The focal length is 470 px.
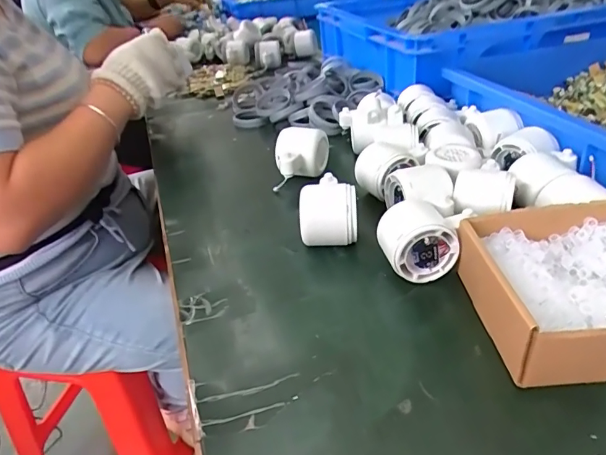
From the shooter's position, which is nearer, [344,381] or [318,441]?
[318,441]

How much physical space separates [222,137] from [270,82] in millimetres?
144

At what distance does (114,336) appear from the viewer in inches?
24.94

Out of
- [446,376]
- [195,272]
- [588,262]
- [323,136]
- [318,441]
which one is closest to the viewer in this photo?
[318,441]

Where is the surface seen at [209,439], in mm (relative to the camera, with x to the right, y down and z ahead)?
(-57, 130, 285)

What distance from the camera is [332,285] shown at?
41.4 centimetres

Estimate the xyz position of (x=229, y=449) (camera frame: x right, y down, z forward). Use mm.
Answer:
(-44, 134, 282)

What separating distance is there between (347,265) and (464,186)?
0.134 metres

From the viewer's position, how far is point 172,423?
94.6 cm

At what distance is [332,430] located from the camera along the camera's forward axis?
29.0 cm

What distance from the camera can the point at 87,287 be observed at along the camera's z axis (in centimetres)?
67.0

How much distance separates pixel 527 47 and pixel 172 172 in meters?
0.590

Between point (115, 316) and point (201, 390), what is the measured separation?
1.238 ft

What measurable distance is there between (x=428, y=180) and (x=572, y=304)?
169mm

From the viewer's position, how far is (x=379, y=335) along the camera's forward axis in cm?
35.4

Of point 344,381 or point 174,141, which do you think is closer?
point 344,381

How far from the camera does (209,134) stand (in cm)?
77.1

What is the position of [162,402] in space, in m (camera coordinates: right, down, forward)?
(-0.266, 0.331, 0.885)

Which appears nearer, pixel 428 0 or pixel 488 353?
pixel 488 353

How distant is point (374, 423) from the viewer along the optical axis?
0.959 feet

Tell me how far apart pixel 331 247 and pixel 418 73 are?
0.387m

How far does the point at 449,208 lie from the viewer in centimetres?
41.8

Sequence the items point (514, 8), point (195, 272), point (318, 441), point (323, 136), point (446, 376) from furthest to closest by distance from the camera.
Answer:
point (514, 8) > point (323, 136) > point (195, 272) > point (446, 376) > point (318, 441)
